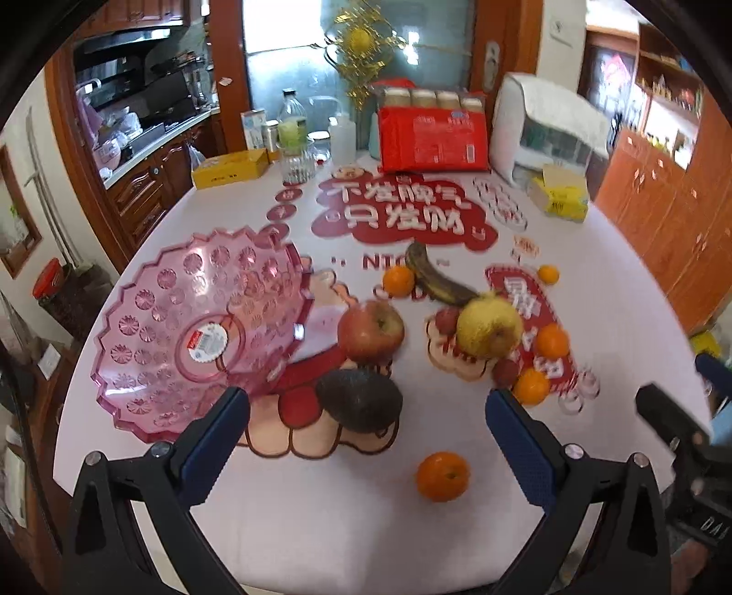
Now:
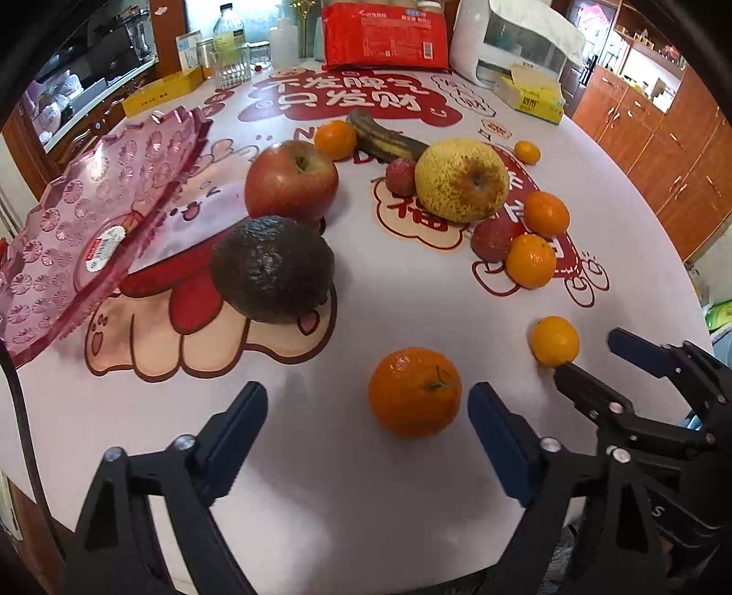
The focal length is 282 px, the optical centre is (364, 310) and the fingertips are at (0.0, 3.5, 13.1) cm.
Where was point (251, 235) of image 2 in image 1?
[352, 382]
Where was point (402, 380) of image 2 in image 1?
[436, 470]
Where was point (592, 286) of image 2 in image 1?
[583, 395]
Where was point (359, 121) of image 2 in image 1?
[416, 262]
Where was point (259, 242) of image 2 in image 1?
[356, 387]
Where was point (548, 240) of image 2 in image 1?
[553, 360]
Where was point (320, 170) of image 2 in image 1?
[394, 329]
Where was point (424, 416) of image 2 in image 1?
[446, 491]
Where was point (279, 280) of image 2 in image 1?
[369, 412]
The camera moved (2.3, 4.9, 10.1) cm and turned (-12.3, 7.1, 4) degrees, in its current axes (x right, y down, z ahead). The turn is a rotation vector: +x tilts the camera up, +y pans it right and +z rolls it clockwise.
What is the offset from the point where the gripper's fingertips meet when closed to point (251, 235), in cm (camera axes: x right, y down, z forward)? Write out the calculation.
In image 1: (352, 382)
Lens distortion: too large to triangulate
Estimated depth ≈ 12.6 cm
Right of the camera ≈ -5.5 cm
Down from the camera ≈ -3.7 cm
From the fingertips = (right, down, depth) - fingertips = (-5.5, -3.7, 12.6) - (0.0, 3.5, 13.1) = (-5.5, -7.2, -0.5) cm
Is that point where the fingertips would close? no
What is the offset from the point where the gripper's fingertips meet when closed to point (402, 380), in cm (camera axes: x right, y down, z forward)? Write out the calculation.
In image 1: (436, 470)
Lens distortion: too large to triangulate
Estimated depth ≈ 11.9 cm
Right of the camera = (x - centre x) * depth / focal length = (402 - 364) * 11.9 / 282 = 1.6 cm
Down from the camera = (y - centre y) * depth / focal length = (380 - 310) * 11.9 / 282 = 3.0 cm
From the fingertips = (right, down, depth) - fingertips = (1.6, 3.0, 11.9) - (0.0, 3.5, 13.1) = (1.6, -0.5, -1.2) cm
Is that point where the fingertips would close? yes
